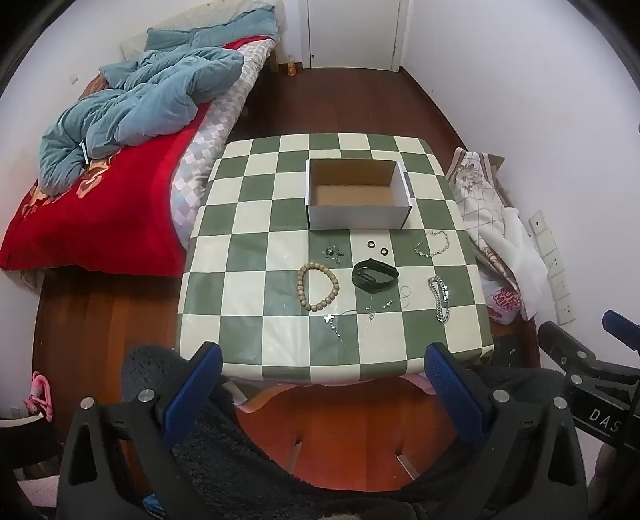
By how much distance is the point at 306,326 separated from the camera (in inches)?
15.29

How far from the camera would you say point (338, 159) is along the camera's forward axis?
1.466 feet

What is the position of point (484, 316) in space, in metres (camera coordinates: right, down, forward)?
(0.309, 0.084, 0.387)

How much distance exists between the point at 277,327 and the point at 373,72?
2.535 m

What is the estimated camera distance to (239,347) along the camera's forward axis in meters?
0.374

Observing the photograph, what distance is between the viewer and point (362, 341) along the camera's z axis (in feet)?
1.240

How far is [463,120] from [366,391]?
154.6cm

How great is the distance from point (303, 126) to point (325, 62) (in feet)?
3.997

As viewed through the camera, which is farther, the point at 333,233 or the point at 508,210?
the point at 508,210

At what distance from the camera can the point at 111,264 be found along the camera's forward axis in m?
0.637

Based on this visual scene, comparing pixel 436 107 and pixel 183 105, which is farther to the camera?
pixel 436 107

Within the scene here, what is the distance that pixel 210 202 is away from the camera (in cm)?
49.9

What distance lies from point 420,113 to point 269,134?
1109mm

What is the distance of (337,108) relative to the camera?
4.656 feet

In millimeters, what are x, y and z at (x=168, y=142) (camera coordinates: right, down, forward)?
(-446, -377, 537)

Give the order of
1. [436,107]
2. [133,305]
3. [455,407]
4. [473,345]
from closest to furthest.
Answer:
[455,407] → [473,345] → [133,305] → [436,107]

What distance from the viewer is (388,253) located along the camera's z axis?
0.441m
